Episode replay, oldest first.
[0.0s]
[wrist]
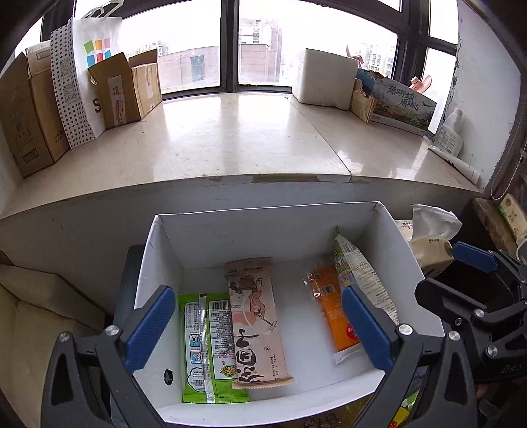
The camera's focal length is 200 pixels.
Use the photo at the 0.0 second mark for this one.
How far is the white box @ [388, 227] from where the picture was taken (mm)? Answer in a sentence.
I'd say 225 mm.
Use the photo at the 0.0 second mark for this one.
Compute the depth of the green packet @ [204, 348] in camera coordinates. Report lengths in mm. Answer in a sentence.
Its depth is about 206 mm.
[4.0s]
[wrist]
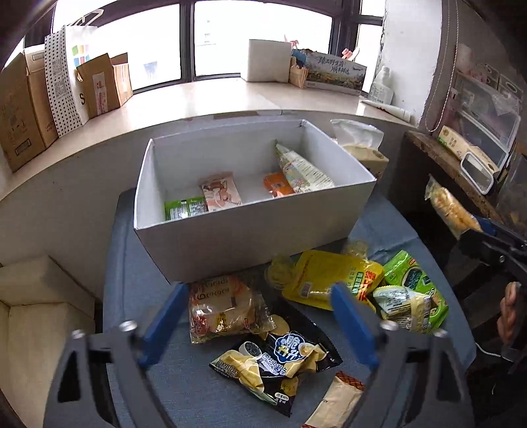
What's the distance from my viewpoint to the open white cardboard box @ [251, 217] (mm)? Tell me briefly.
198 mm or so.
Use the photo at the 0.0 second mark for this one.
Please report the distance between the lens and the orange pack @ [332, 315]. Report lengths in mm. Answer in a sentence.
Its depth is about 241 mm.
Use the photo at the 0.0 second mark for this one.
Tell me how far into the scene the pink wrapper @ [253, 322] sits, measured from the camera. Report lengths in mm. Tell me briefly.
Approximately 226 mm.
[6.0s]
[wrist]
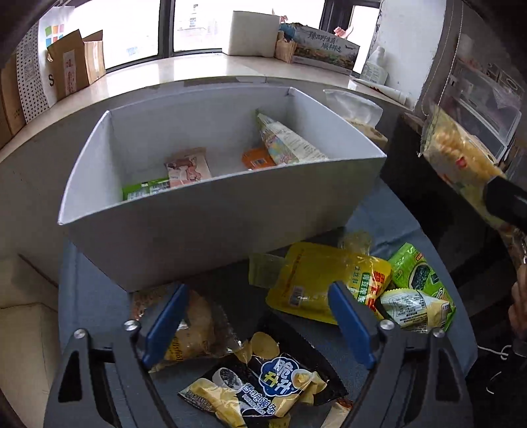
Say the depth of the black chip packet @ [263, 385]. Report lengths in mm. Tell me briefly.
Looks like 123 mm.
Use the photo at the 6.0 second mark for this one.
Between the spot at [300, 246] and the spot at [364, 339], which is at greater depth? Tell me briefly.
The spot at [300, 246].
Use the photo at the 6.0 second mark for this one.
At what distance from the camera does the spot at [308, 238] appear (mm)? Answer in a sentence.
I'd estimate 240 mm.
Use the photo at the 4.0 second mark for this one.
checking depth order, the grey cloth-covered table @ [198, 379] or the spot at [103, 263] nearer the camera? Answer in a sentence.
That's the grey cloth-covered table @ [198, 379].
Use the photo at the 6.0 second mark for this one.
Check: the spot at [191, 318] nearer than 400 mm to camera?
yes
